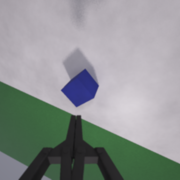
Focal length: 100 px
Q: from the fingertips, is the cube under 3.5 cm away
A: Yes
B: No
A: B
